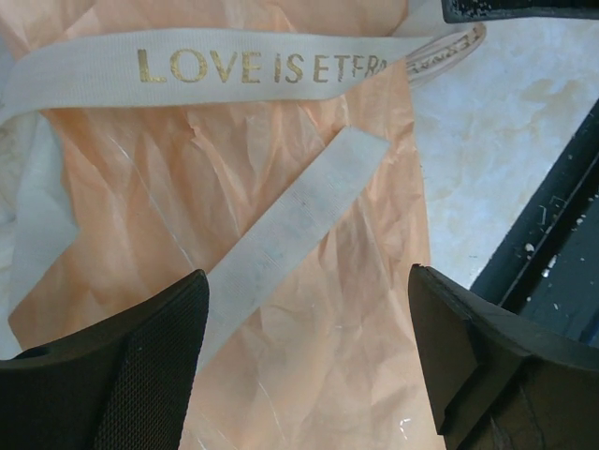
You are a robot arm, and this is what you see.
Taking depth into account, pixel (476,198) and pixel (466,111) are six centimetres apart.
Measured in 3D, the distance from pixel (357,46) to pixel (360,362) is fourteen centimetres.
Of pixel (109,225) and pixel (476,198), the more distant from the viewpoint is pixel (476,198).
Between pixel (466,111) and pixel (357,46), the lens is nearest to pixel (357,46).
Of pixel (347,143) and pixel (550,263), the more remote from the camera is pixel (550,263).
